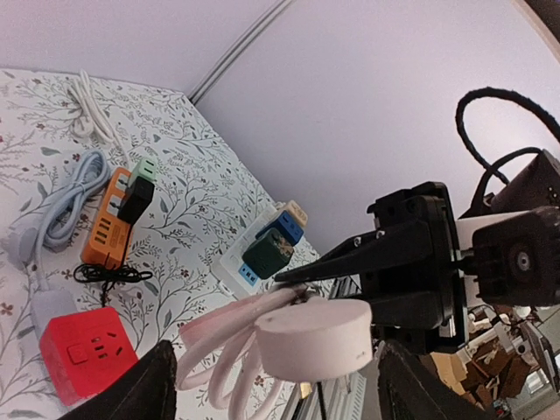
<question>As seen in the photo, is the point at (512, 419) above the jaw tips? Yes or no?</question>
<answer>No.</answer>
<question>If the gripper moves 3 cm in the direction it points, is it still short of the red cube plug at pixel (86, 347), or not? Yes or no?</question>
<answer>Yes.</answer>
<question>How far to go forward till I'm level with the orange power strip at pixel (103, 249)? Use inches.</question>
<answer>Around 7.0 in.</answer>
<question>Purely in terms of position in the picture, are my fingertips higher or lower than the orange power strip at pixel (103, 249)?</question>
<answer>Lower.</answer>
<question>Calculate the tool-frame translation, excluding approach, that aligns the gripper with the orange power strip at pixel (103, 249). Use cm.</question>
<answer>19.2 cm left, 7.7 cm down.</answer>
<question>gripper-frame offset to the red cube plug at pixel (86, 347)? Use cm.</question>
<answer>13.3 cm left, 7.1 cm down, 4.3 cm forward.</answer>
